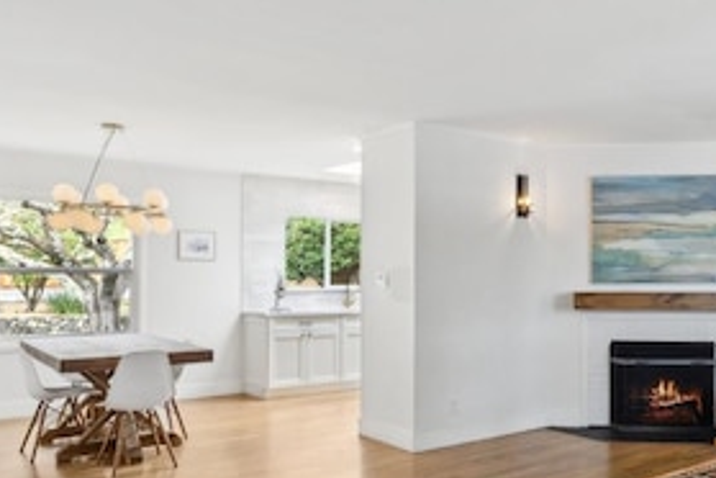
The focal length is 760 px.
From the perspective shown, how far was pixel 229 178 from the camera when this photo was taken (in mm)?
8432

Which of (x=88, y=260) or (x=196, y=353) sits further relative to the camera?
(x=88, y=260)

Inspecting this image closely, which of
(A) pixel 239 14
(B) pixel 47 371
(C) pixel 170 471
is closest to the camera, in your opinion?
(A) pixel 239 14

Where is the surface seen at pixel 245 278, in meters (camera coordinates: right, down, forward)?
(-1.13, 0.45, 8.48)

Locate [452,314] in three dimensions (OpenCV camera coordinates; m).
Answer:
(0.73, 0.57, 5.56)

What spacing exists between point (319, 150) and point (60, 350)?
8.46 ft

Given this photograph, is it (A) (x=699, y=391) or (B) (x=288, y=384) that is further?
(B) (x=288, y=384)

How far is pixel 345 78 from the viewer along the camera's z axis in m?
4.44

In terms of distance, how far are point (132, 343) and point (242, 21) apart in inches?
130

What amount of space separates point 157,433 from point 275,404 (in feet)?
7.03

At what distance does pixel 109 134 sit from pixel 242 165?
166 cm

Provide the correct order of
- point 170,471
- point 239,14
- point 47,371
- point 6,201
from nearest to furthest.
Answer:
point 239,14 → point 170,471 → point 47,371 → point 6,201

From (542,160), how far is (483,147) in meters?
0.68

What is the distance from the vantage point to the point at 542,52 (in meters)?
3.75

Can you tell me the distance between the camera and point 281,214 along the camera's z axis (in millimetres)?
8667

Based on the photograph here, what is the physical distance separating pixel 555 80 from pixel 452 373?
2335 millimetres

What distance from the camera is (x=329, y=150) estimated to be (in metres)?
6.85

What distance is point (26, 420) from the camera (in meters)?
7.20

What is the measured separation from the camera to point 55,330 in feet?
25.3

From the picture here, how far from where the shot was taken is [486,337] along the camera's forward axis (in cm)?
573

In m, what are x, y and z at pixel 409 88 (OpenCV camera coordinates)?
(0.33, -0.88, 4.58)

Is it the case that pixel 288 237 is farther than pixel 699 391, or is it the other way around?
pixel 288 237

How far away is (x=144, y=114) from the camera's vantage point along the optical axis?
566cm
